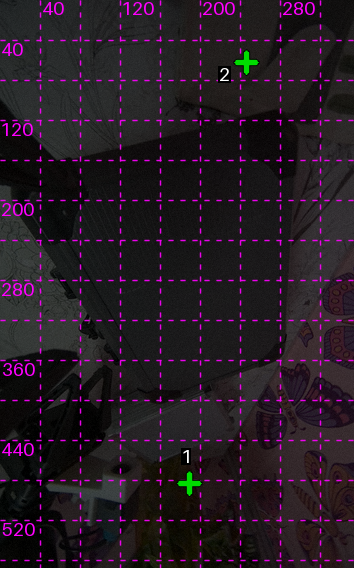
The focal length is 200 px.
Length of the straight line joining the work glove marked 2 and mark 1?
Approximately 84.1 cm
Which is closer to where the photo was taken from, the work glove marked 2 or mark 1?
The work glove marked 2
